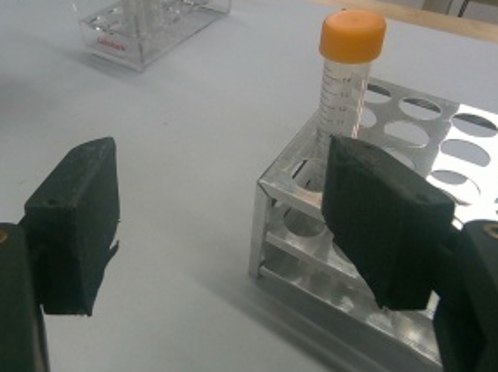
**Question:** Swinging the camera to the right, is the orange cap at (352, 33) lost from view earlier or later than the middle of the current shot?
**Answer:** later

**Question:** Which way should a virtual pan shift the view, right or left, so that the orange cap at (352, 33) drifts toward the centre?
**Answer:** right

